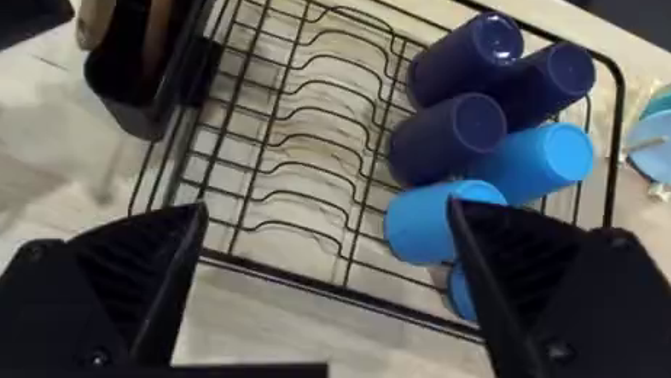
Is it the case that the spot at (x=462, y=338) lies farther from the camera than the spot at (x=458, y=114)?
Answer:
yes
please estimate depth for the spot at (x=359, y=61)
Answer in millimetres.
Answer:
575 mm, roughly.
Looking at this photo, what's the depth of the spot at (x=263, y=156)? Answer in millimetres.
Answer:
About 521 mm.
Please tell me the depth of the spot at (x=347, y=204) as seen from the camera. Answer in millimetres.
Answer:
It's roughly 539 mm from the lens.
